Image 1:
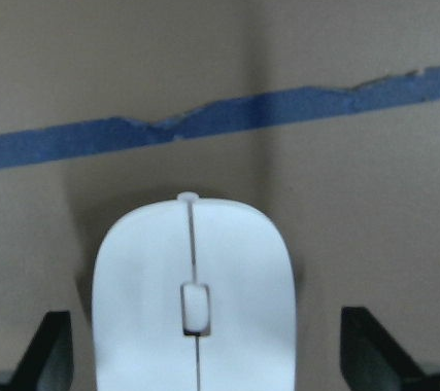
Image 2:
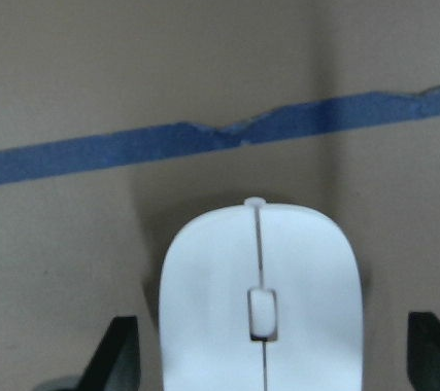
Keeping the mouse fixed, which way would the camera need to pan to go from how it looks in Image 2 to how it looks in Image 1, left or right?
right
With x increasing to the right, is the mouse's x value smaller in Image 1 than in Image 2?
yes
